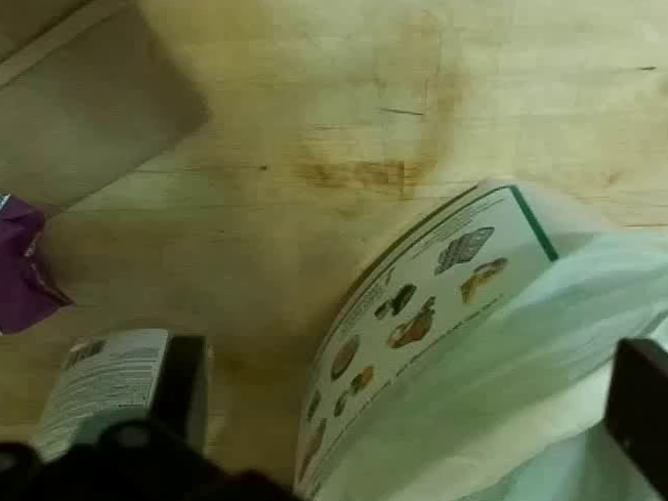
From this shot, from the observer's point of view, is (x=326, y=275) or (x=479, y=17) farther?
(x=326, y=275)

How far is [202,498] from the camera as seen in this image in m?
0.091

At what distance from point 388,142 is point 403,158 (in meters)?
0.012

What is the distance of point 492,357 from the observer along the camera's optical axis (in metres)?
0.284

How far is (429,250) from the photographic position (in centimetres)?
40.2

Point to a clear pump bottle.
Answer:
(103, 392)

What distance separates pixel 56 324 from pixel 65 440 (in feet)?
0.385

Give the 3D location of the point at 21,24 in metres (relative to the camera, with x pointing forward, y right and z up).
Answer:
(0.370, -0.157, 0.114)

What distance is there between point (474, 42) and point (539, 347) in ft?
0.607

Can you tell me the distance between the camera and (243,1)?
0.376 meters

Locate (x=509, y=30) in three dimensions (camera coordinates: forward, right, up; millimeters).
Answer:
(392, 87, 110)

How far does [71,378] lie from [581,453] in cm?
28.8

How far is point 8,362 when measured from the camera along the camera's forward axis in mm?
475

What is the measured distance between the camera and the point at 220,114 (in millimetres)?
403

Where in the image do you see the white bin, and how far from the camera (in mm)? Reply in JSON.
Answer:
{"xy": [400, 330], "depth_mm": 366}

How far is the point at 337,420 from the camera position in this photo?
0.370 metres

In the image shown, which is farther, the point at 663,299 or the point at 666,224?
the point at 666,224

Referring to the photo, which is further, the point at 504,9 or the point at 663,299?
the point at 504,9

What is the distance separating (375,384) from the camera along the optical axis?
1.151ft
